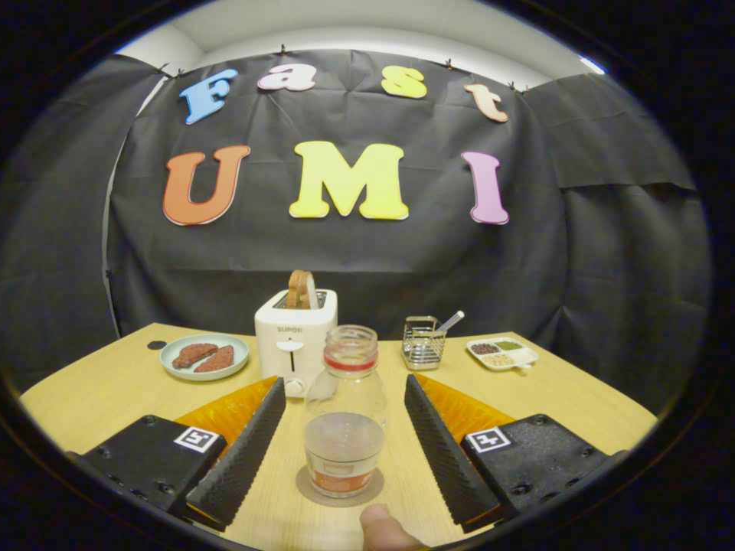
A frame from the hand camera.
Question: how far away is the white toaster located at <295, 341> from the camera in this shot
Answer: 14.1 inches

Question: Seen from the camera, which is farther off, the surface at <169, 226> or the pale plate located at <205, 357>?
Answer: The surface at <169, 226>

Question: depth of the white divided tray located at <501, 352>
Answer: 19.4 inches

